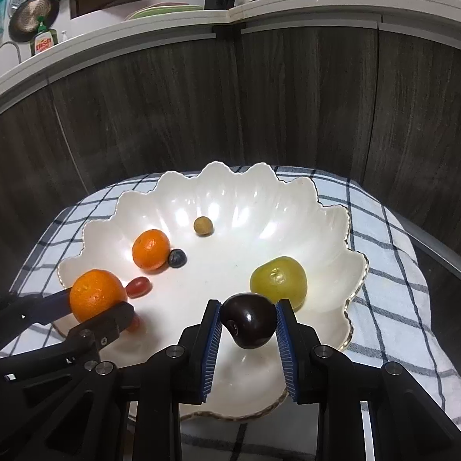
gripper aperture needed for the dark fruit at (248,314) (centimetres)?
About 2.4 cm, judging by the image.
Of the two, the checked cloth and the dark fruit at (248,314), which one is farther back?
I'd go with the checked cloth.
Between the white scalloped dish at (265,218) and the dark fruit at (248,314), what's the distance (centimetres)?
approx 18.1 cm
